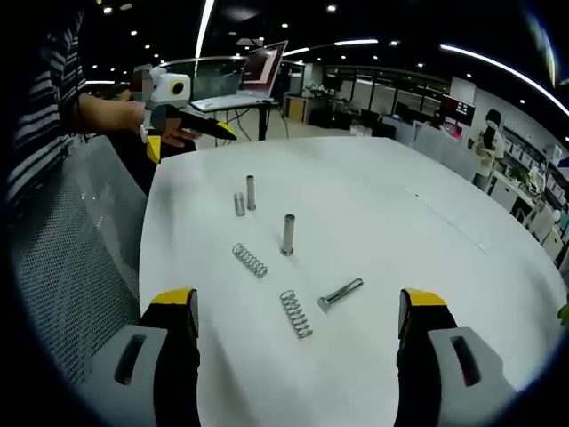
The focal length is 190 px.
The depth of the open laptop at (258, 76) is 24.1 inches.
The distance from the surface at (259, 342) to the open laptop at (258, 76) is 32.5 inches.
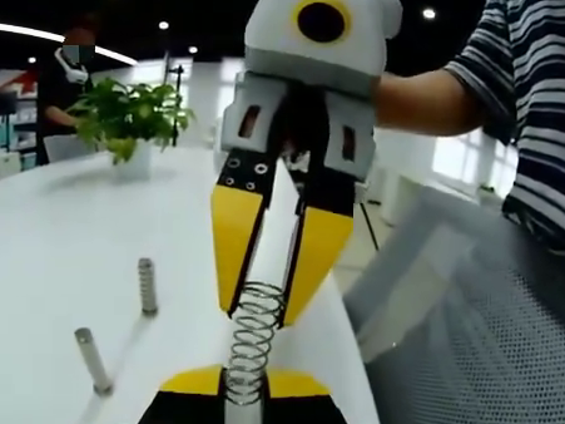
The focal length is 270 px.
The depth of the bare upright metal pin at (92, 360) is 4.3 inches.
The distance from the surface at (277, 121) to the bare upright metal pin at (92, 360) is 6.9 inches.
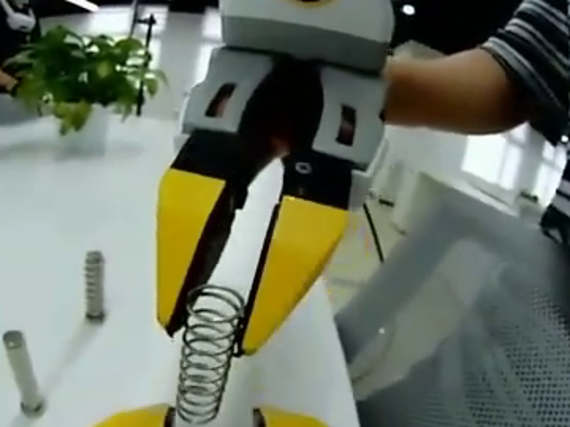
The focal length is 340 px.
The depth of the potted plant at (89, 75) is 25.1 inches.
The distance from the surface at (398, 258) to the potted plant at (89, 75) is 29.2 inches.
